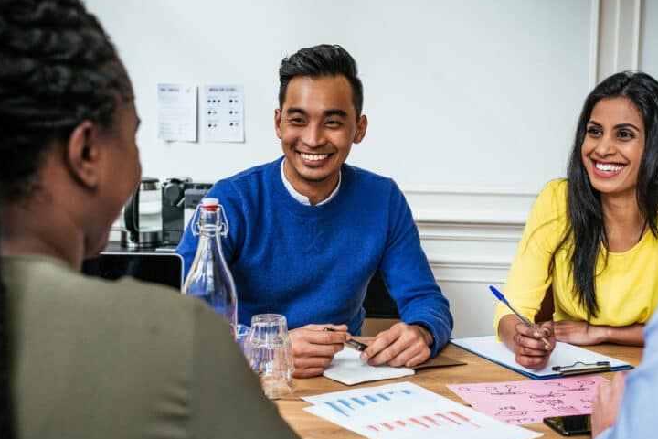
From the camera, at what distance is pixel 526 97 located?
9.83ft

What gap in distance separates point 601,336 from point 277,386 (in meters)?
0.86

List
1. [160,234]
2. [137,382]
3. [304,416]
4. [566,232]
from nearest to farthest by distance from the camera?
[137,382], [304,416], [566,232], [160,234]

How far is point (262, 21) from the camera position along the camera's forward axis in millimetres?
3034

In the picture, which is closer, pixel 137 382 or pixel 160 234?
pixel 137 382

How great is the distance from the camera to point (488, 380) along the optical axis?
1.36 meters

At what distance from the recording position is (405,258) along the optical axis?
200 cm

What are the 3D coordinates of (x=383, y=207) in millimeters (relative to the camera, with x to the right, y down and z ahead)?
(156, -35, 2037)

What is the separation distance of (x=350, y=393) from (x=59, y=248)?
680 mm

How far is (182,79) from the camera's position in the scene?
3083 mm

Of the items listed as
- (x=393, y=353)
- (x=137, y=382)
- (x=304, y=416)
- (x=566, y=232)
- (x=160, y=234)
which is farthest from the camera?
(x=160, y=234)

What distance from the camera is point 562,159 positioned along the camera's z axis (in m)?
3.01

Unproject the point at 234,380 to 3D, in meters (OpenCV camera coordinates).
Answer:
(-0.09, 0.15, 0.65)

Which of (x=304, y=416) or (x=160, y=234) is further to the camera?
(x=160, y=234)

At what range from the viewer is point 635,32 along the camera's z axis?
292cm

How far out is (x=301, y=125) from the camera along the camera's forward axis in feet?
6.38

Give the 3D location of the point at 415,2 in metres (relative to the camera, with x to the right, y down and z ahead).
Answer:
(0.36, -0.91, 2.99)

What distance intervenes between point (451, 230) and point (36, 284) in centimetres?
258

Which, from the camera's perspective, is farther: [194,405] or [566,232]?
[566,232]

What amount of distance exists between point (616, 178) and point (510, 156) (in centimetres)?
101

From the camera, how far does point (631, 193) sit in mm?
2053

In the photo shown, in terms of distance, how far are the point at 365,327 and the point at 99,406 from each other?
1894 millimetres

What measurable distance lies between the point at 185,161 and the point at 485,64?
1355 mm
